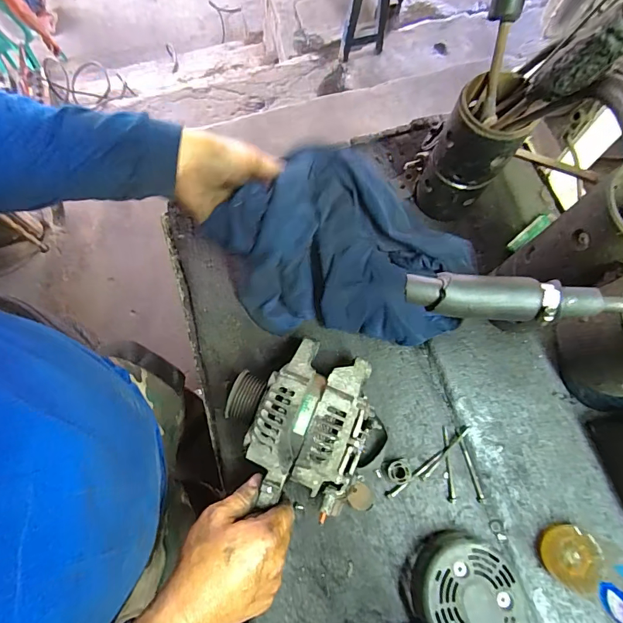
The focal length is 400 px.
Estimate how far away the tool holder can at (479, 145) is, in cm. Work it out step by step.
Edge pixels: (521, 78), (420, 209)
Actual size ≈ 19.6 cm
Apparent size = sqrt((521 - 420)^2 + (209 - 78)^2) = 165 px
Depth = focal length * actual size / apparent size = 400 * 19.6 / 165 = 47.5 cm
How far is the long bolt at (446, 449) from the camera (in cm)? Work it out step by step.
Edge pixels: (467, 425), (419, 478)
Actual size ≈ 8.2 cm
Apparent size = sqrt((467 - 419)^2 + (478 - 425)^2) = 72 px
Depth = focal length * actual size / apparent size = 400 * 8.2 / 72 = 45.6 cm
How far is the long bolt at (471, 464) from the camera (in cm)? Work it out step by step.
Edge pixels: (461, 425), (479, 503)
Actual size ≈ 9.1 cm
Apparent size = sqrt((479 - 461)^2 + (503 - 425)^2) = 80 px
Depth = focal length * actual size / apparent size = 400 * 9.1 / 80 = 45.5 cm
